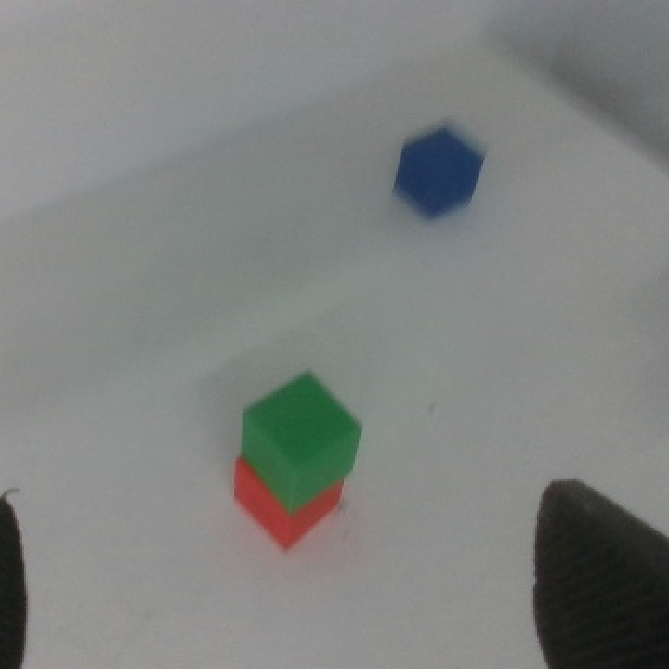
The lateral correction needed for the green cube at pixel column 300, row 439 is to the right.
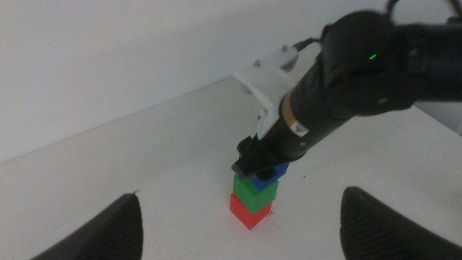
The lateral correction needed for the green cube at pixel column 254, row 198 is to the right.
